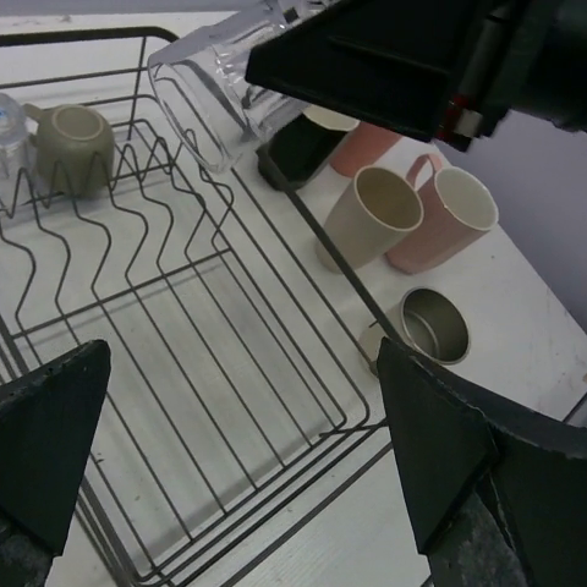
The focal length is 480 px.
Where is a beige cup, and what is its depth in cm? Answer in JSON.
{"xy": [371, 223], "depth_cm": 44.2}
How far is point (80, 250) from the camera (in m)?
0.420
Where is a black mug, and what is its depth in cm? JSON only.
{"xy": [302, 147], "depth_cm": 48.8}
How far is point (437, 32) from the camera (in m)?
0.174
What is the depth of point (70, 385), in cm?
12.6
